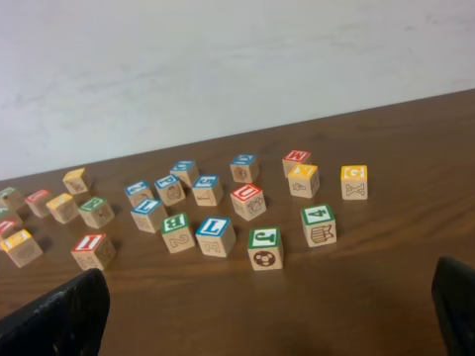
Which direction, right or left, would the yellow block at column 354, row 172 need to go to end up on the other side of the red-faced cube at column 248, row 199 as seen by the camera?
left
If you reflected this image in a mirror held along its bottom edge, would the reflection show the yellow block at column 354, row 172 to the left or right of the red-faced cube at column 248, row 199?
right
